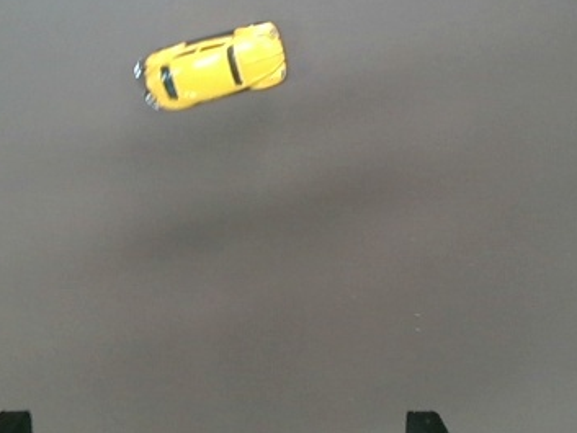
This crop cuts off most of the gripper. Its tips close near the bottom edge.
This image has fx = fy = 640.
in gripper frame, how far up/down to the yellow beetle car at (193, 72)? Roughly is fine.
The TCP, moving up or down in the tool frame to center on the yellow beetle car at (193, 72), needs to go 12cm up.
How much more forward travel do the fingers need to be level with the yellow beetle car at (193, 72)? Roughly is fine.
Counting only the direction the gripper points, the yellow beetle car at (193, 72) is ahead of the jaw tips by 31cm.
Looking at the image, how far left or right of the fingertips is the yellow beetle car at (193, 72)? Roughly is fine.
Measured left/right from the fingertips, the yellow beetle car at (193, 72) sits 4cm left.
